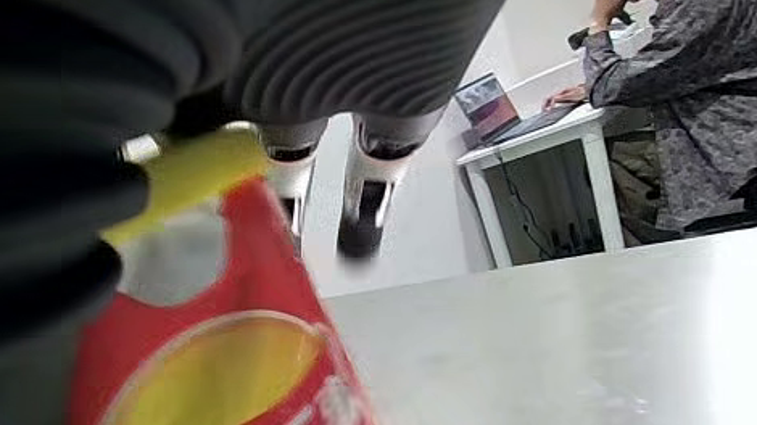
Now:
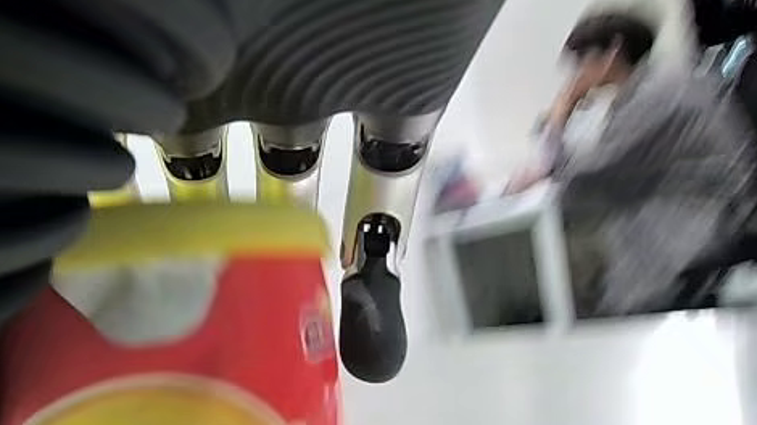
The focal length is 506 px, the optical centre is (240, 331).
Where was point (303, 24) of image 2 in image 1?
on the gripper
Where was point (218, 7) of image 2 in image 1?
on the gripper
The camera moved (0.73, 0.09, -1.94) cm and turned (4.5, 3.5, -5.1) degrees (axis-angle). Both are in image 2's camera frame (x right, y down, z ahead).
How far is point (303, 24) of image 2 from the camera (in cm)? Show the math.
Match in image 1: it moves with the camera, so can't triangulate
Depth by eye ~ 7.0 cm
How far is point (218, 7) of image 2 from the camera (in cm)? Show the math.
Match in image 1: it moves with the camera, so can't triangulate
Depth by eye ~ 6.1 cm
